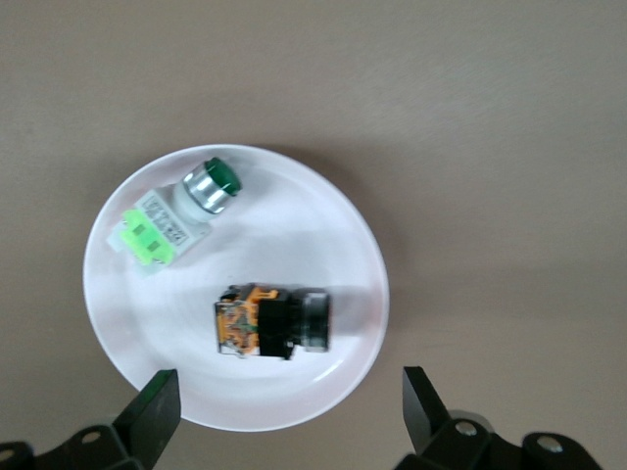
Give me the depth of the orange switch. Use cm. If something is missing from the image, reply "None".
=> around 22 cm
What's the distance from my viewpoint to the point at (481, 139) (cm)?
=> around 21 cm
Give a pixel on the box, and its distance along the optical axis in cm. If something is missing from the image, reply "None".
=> None
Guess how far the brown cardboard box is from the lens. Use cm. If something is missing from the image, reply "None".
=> None
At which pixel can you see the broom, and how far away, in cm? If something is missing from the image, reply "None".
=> None
